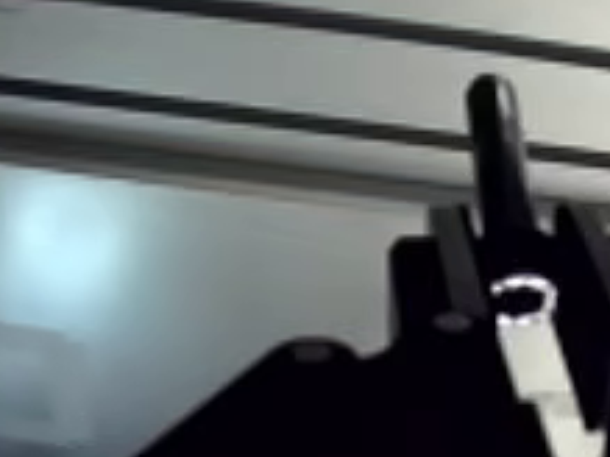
The vector from the slotted table at x=260, y=249 to the spot at x=332, y=204 has a length of 42 mm.
The spot at x=168, y=274 sits 490 mm from the camera.
Going straight from the spot at x=168, y=274 to the spot at x=575, y=79 covers 202 mm.
The spot at x=338, y=268 is at a depth of 483 mm.
The z-distance from the camera to the slotted table at x=260, y=249 is 477 mm.
In camera coordinates, the spot at x=279, y=121 has a depth of 447 mm.
The spot at x=162, y=332 is at a depth of 517 mm.
